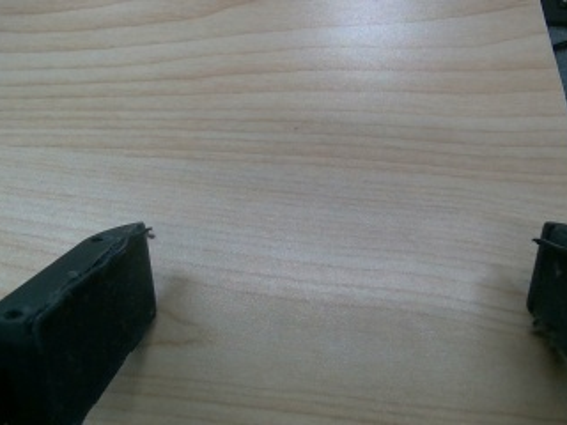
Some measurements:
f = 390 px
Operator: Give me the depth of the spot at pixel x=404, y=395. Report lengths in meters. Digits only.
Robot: 0.084
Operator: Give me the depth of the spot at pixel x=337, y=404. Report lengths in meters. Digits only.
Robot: 0.085
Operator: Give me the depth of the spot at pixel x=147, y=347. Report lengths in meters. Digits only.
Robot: 0.094
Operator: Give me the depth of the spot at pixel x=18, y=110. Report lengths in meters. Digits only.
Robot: 0.131
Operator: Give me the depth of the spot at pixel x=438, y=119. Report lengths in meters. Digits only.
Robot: 0.117
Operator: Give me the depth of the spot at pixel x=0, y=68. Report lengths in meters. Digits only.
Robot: 0.140
